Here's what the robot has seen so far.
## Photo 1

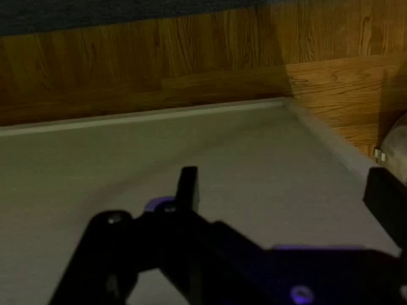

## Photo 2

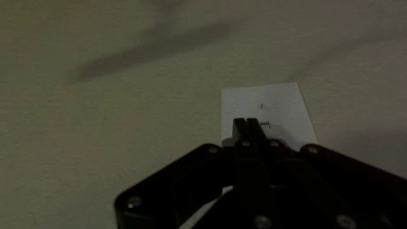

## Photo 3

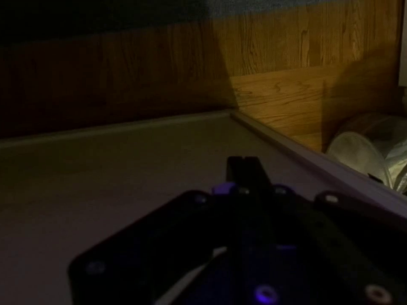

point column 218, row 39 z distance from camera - 4.4 feet
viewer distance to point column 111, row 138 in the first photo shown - 3.6 feet
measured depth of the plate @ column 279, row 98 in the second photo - 0.8 feet
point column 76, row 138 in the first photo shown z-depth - 3.8 feet
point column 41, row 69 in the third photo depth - 4.2 feet
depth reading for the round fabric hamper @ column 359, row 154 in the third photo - 4.2 feet
